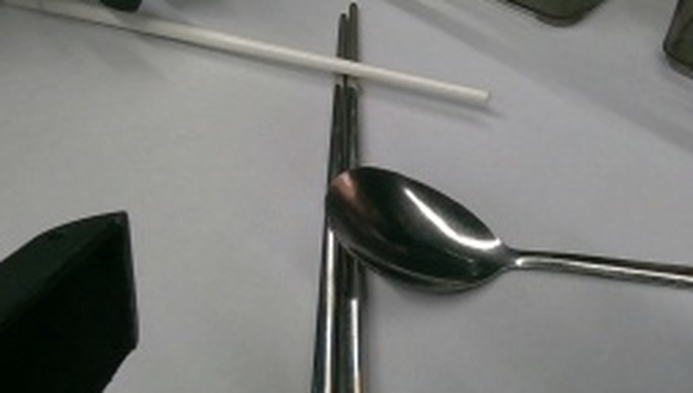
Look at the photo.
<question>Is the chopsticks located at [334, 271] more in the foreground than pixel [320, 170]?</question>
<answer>yep</answer>
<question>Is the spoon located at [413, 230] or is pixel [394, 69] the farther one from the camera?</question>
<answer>pixel [394, 69]</answer>
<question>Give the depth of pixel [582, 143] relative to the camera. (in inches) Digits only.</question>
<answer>7.3</answer>
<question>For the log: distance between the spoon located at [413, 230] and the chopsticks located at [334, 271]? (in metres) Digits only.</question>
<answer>0.026</answer>
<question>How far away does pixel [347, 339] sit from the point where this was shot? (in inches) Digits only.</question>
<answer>6.0</answer>
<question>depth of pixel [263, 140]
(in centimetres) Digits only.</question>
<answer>20.5</answer>
